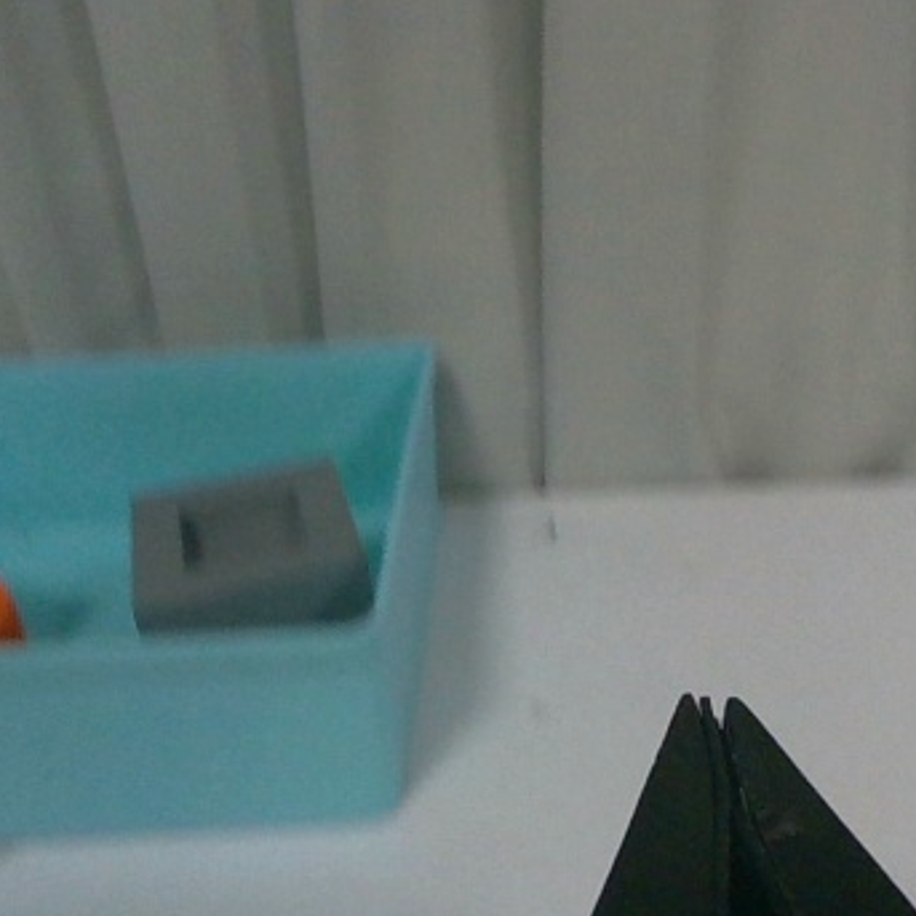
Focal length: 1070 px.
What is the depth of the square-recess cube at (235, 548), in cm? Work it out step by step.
Actual span ≈ 8.9 cm
Opposite edges: (135, 558), (358, 538)
Apparent span = sqrt((358 - 135)^2 + (558 - 538)^2) = 224 px
Distance = focal length * actual span / apparent span = 1070 * 8.9 / 224 = 42.5 cm
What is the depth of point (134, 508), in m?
0.456
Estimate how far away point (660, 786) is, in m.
0.084
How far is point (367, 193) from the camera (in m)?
0.507
